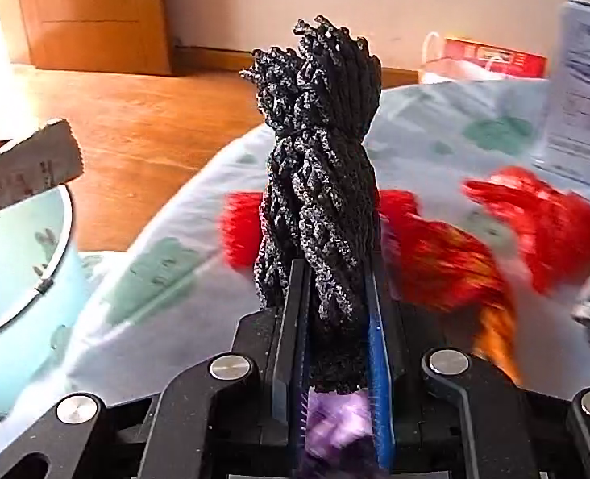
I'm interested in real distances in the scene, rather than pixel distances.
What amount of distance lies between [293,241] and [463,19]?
1.662 metres

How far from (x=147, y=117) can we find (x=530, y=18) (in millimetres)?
1374

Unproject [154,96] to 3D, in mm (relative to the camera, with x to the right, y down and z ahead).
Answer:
(-535, -520, 1763)

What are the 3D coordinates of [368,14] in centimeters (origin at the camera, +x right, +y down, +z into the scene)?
(25.5, -78.0, 160.1)

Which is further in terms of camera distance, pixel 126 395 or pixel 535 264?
pixel 535 264

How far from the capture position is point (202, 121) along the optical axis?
1.621m

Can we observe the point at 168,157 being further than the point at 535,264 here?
Yes

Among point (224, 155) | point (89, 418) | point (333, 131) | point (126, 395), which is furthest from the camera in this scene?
point (224, 155)

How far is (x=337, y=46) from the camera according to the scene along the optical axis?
15.6cm

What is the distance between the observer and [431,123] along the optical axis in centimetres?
38.3

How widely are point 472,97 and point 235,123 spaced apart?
1259 mm

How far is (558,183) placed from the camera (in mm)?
330

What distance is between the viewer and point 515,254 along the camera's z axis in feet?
0.916

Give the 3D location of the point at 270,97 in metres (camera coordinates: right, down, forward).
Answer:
(-0.008, -0.047, 0.160)

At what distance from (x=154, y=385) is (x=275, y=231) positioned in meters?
0.125

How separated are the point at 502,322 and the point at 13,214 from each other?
0.413m

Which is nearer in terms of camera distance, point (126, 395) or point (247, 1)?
point (126, 395)

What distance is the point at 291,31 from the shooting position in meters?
1.734

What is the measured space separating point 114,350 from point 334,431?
0.119 metres

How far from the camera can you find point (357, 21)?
1.630m

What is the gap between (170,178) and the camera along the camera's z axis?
1.393m

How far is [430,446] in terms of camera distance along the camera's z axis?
6.9 cm

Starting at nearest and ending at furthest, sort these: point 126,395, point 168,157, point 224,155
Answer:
point 126,395 → point 224,155 → point 168,157
